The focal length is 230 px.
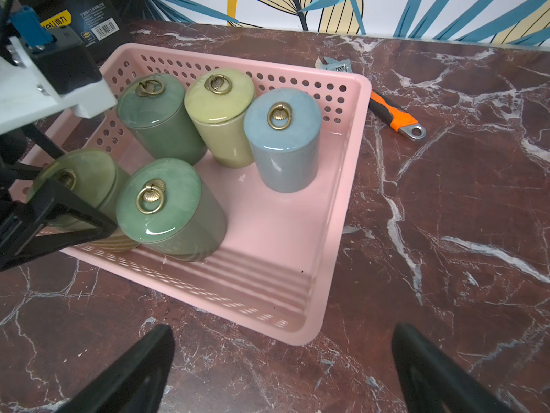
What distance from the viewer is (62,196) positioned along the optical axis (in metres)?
0.17

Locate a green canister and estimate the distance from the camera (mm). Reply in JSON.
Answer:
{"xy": [158, 205], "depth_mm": 199}

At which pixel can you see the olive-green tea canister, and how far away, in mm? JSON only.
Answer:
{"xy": [92, 171], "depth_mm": 222}

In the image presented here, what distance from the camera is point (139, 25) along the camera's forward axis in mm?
495

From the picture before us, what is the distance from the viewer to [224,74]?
0.844 ft

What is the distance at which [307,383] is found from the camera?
21.9 cm

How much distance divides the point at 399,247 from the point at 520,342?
12.5 centimetres

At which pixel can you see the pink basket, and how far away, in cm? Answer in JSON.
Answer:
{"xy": [335, 222], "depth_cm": 19.0}

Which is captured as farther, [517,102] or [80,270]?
[517,102]

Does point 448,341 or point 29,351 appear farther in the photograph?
point 29,351

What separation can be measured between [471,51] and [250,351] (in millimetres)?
516

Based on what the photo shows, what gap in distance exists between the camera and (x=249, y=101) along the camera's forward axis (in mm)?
248

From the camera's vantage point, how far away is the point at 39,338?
0.27m

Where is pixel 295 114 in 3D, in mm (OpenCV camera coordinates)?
(21, -83, 224)

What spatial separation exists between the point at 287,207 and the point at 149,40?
17.69 inches

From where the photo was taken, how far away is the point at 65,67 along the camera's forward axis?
15.5 centimetres

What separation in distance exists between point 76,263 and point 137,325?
117mm

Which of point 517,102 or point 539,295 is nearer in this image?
point 539,295

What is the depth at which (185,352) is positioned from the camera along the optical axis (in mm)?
242

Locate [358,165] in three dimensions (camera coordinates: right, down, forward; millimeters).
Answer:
(111, -50, 303)
